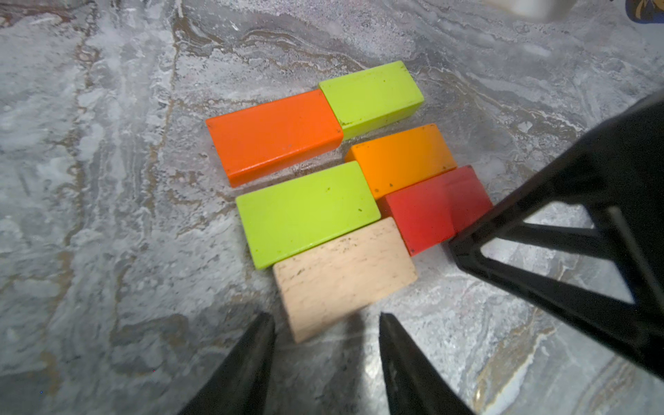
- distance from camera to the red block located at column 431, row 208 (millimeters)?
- It's 107 millimeters away.
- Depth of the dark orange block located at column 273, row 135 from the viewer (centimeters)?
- 10.2 centimeters from the camera.
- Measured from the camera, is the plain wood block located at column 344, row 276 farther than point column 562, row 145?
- no
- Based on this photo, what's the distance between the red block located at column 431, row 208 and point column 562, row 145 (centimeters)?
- Around 13.3 centimeters.
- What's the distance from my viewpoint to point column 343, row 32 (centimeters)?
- 14.3 centimeters or so.
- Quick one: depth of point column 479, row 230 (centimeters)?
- It's 10.1 centimeters away.
